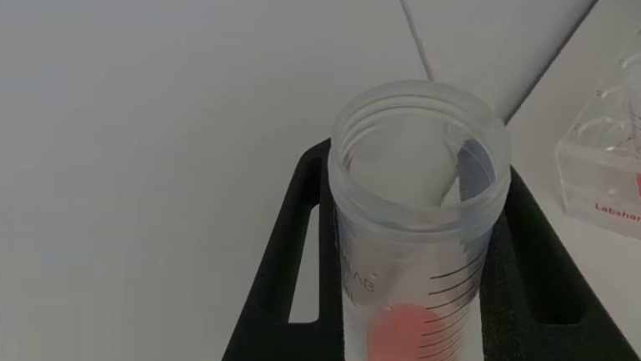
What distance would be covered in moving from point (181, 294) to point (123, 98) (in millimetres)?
116

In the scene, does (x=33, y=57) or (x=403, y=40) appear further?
(x=403, y=40)

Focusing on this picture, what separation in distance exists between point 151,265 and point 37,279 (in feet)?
0.184

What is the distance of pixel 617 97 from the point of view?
0.358 meters

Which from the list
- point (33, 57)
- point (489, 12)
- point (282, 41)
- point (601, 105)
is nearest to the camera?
point (33, 57)

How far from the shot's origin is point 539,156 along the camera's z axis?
44.8cm

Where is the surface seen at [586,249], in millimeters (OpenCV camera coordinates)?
(195, 51, 381)

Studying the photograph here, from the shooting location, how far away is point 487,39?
0.460 metres

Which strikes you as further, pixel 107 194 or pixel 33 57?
pixel 107 194

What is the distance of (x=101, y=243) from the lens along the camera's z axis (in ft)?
0.901

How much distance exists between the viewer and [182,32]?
28.0cm

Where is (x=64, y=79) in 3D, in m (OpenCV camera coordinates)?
(-0.114, -0.045, 0.248)

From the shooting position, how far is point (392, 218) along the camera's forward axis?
0.092m

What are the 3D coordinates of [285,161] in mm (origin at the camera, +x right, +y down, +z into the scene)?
(-21, -12, 342)

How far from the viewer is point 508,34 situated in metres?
0.481

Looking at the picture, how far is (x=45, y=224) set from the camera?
0.835 ft

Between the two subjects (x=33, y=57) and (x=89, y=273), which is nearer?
(x=33, y=57)

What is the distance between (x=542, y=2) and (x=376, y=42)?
0.235 meters

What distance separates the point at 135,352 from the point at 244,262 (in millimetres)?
79

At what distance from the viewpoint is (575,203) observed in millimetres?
384

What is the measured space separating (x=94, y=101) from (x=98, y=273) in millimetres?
86

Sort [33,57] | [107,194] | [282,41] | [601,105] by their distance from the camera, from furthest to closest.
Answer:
[601,105]
[282,41]
[107,194]
[33,57]

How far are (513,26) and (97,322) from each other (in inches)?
16.26
